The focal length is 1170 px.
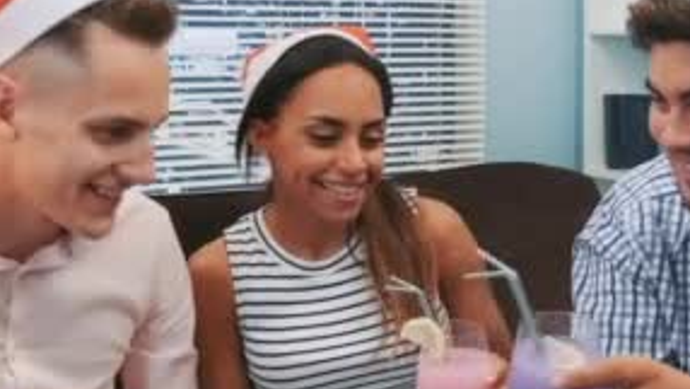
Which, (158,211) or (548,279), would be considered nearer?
(158,211)

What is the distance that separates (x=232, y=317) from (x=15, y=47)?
0.65m

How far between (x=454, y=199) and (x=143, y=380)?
1126 mm

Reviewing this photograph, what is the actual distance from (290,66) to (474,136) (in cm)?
157

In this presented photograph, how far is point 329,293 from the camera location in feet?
6.68

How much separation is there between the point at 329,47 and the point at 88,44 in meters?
0.57

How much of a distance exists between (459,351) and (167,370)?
1.55 ft

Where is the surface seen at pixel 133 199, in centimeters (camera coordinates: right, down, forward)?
(-32, 1, 185)

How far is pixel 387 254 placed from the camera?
2081 millimetres

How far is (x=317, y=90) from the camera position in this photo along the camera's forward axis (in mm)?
2011

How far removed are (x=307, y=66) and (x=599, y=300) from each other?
682mm

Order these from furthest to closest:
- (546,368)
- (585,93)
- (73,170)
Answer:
(585,93) > (73,170) > (546,368)

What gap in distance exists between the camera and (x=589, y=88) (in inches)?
138

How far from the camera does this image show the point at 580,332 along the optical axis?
4.24 ft

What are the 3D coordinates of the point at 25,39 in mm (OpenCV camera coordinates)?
(-416, -203, 1577)

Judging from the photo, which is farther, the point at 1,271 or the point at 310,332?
the point at 310,332

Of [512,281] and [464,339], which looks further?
[464,339]

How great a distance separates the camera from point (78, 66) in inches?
61.6

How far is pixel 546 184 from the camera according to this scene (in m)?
2.93

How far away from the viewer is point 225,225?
2348 millimetres

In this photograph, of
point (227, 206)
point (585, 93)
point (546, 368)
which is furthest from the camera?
point (585, 93)

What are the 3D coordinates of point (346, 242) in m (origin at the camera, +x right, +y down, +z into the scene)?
(0.00, 0.09, 2.11)

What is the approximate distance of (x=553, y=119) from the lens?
369 centimetres
